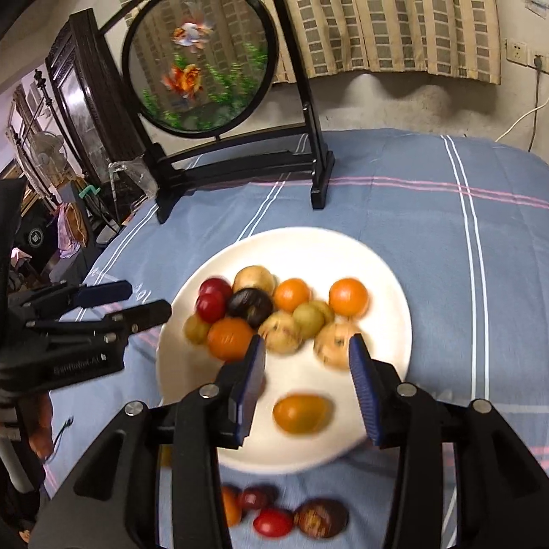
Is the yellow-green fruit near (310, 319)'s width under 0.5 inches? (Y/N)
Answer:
N
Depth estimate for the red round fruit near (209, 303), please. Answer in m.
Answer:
0.233 meters
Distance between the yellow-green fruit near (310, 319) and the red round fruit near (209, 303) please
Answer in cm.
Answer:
9.6 centimeters
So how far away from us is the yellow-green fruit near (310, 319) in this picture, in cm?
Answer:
22.1 centimeters
